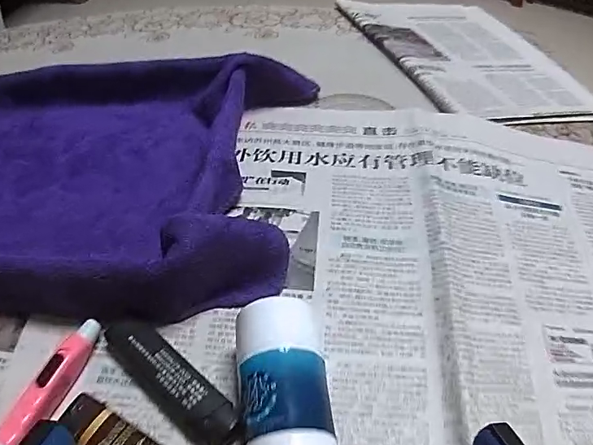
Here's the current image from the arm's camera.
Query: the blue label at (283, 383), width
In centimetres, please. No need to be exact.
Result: roughly 3 cm
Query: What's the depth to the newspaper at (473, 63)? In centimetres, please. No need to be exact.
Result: Around 42 cm.
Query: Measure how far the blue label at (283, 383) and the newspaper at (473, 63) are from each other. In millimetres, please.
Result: Around 390 mm.
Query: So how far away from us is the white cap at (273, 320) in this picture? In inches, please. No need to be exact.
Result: Close to 8 in.
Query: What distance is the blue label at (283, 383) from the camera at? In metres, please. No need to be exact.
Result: Approximately 0.18 m.
